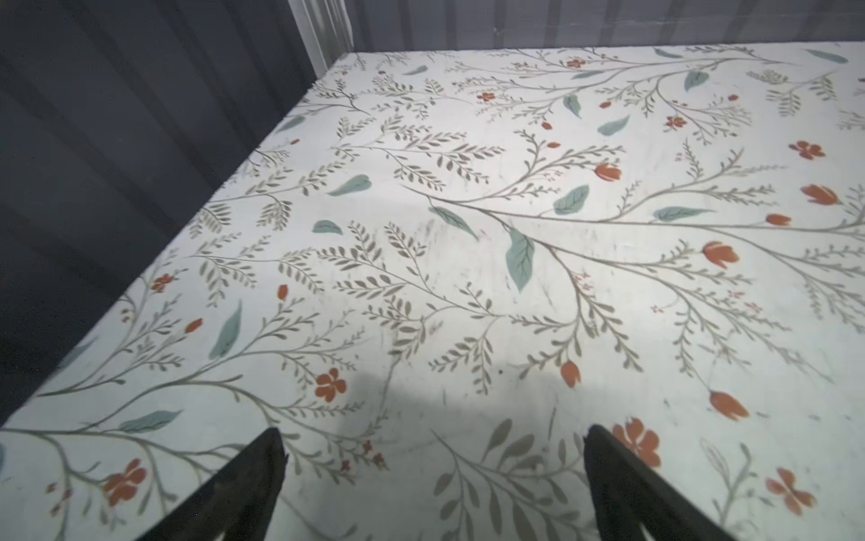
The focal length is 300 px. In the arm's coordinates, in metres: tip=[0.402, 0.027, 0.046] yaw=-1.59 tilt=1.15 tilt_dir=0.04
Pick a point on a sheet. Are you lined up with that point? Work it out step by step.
Sheet: at (515, 246)
Spot straight below the gripper: (441, 464)
Error right in the picture ≈ 0.045 m
Error up in the picture ≈ 0.098 m
Picture right, in the arm's axes = (cos(yaw), sin(yaw)) = (cos(-1.59), sin(-1.59)) = (-0.019, -1.000)
Picture up, in the arm's axes = (-sin(yaw), cos(yaw)) = (1.000, -0.019)
Move = error right × picture right + error up × picture up = 0.045 × (-0.019, -1.000) + 0.098 × (1.000, -0.019) = (0.097, -0.047) m
Target = tip + move = (0.402, 0.027) + (0.097, -0.047) = (0.499, -0.020) m
Distance to move = √(0.097² + (-0.047)²) = 0.108 m
Lined up (within 0.02 m)? 0.108 ≥ 0.02, so no
